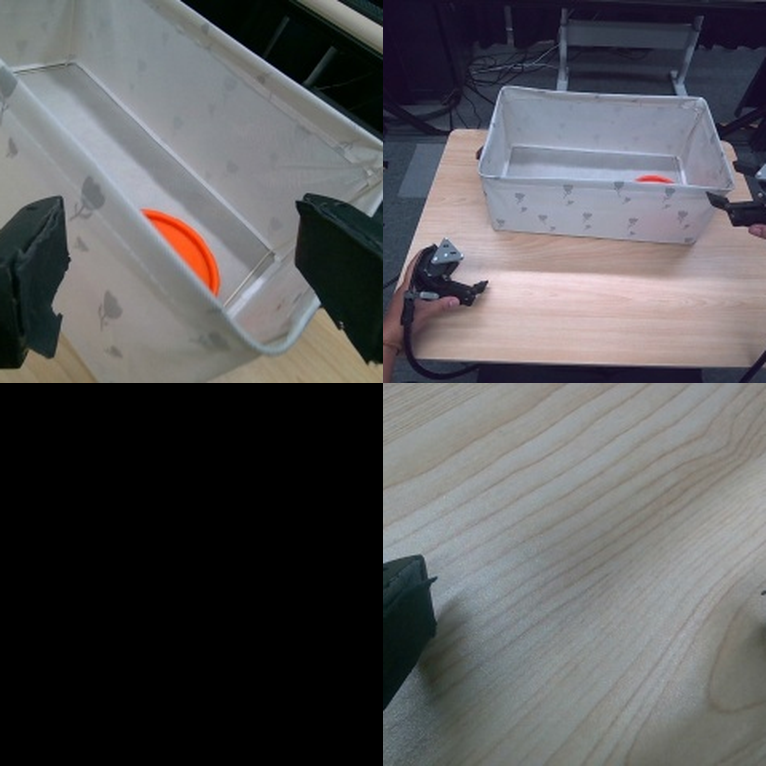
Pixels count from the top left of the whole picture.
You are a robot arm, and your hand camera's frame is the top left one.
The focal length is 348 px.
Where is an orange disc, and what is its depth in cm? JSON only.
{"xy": [184, 243], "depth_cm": 40.0}
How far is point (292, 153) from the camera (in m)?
0.40
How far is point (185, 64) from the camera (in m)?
0.45
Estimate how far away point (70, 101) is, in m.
0.52
